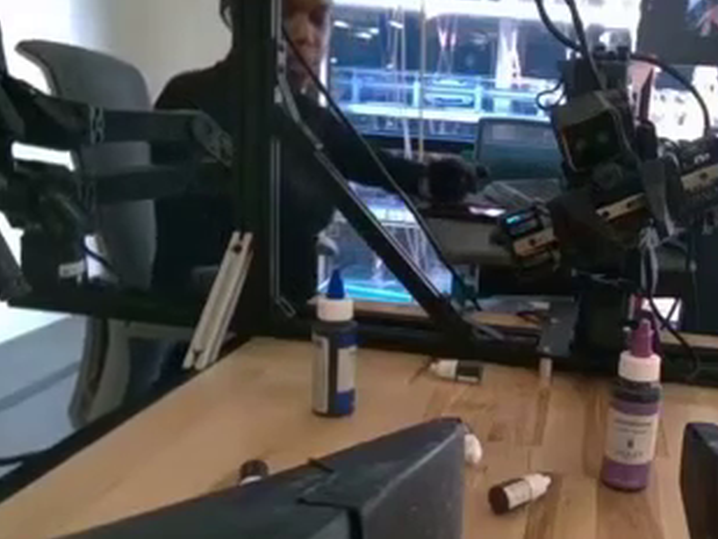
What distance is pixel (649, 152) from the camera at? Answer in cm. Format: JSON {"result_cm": 58.8}
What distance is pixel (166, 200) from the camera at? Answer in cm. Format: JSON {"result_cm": 94.5}
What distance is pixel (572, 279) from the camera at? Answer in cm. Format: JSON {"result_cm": 73.2}
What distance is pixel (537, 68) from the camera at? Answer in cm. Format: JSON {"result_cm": 328.0}
